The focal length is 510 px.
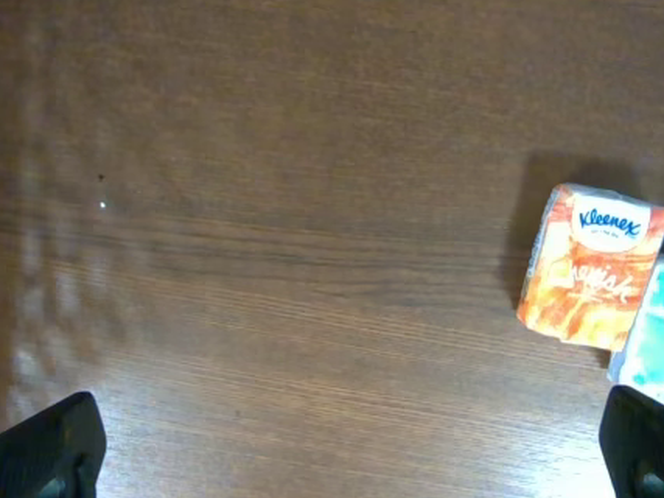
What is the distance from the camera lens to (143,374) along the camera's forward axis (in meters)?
0.313

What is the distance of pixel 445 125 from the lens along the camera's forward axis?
10.28 inches

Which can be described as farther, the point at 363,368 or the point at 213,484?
the point at 213,484

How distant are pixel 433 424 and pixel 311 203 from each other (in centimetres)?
14.7

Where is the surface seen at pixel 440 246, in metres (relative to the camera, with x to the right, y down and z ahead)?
(0.060, -0.001, 0.274)

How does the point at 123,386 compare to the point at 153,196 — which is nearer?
the point at 153,196

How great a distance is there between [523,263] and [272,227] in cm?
13.9

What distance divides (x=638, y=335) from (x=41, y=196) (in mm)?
331

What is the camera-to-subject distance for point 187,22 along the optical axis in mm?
267

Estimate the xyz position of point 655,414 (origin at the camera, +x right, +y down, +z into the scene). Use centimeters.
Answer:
(5.2, 2.6, 7.8)

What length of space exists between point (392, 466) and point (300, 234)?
151 millimetres

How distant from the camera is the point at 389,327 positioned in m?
0.287

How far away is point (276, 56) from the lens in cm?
26.5

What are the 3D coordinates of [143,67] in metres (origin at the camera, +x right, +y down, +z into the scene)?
(-0.101, -0.098, 0.275)

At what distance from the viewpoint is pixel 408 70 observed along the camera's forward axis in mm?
258

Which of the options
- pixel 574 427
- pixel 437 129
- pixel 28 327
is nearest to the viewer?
pixel 437 129

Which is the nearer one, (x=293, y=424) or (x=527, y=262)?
(x=527, y=262)

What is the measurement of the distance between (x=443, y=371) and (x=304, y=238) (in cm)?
11.0

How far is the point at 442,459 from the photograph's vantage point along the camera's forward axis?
300mm

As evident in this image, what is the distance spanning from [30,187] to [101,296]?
0.074 meters

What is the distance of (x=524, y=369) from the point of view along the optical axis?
283mm

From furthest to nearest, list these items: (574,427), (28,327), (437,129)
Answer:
(28,327), (574,427), (437,129)

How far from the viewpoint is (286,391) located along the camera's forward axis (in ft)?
0.995
